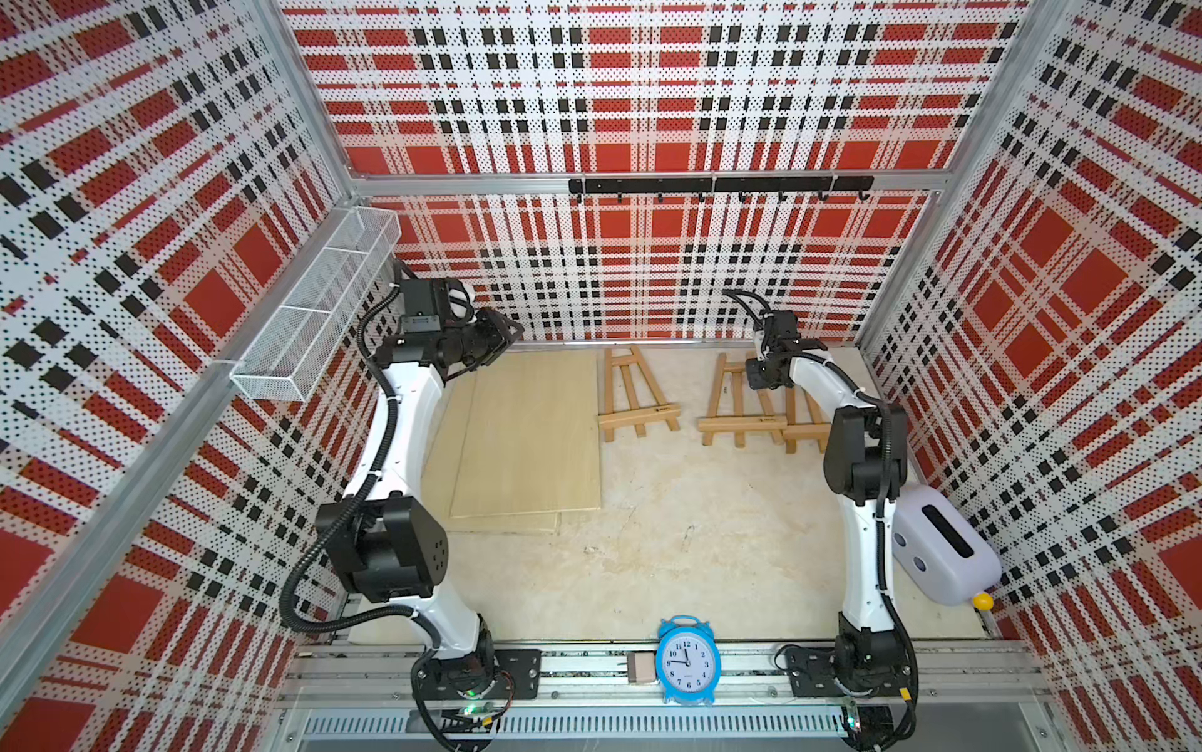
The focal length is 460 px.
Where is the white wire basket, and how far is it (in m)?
(285, 361), 0.694 m
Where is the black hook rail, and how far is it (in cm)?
(658, 188), 90.1 cm
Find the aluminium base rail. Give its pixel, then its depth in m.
(587, 704), 0.724 m
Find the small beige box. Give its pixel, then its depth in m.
(641, 665), 0.742 m
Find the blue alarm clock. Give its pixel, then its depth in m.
(689, 656), 0.744 m
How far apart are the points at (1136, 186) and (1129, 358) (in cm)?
22.5
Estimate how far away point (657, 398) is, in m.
1.11
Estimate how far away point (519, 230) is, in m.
1.02
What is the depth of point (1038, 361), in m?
0.74
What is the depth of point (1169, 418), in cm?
56.6
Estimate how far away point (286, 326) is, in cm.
72.0
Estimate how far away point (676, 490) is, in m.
0.97
